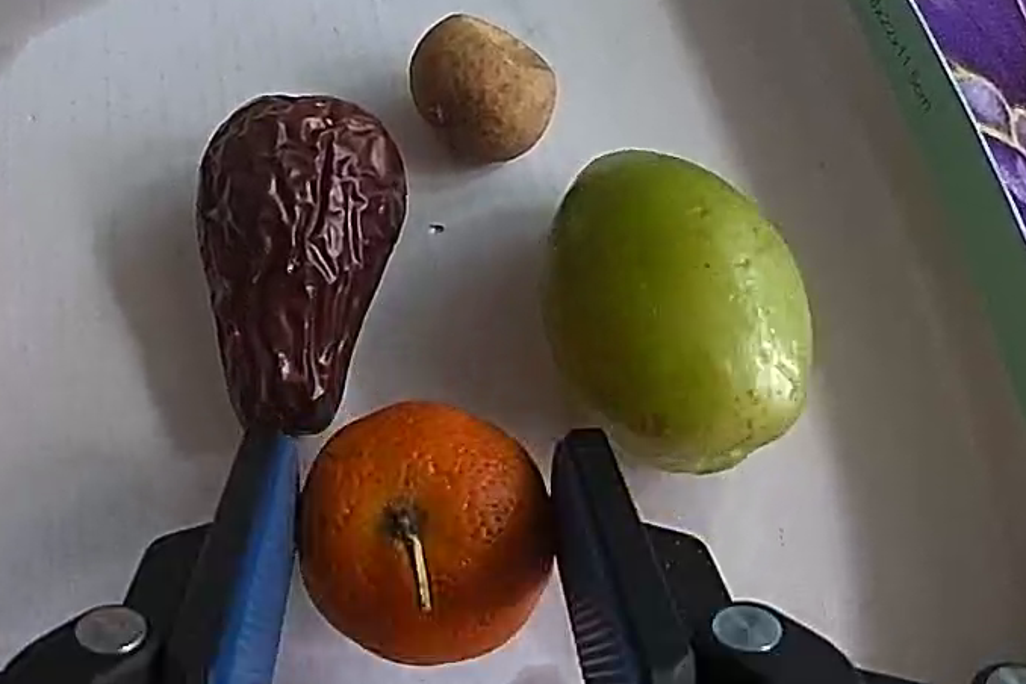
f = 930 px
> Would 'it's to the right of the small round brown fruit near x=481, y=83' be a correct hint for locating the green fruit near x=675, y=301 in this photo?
yes
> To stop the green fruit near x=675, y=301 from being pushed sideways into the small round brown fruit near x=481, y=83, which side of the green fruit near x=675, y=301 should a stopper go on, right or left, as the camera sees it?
left
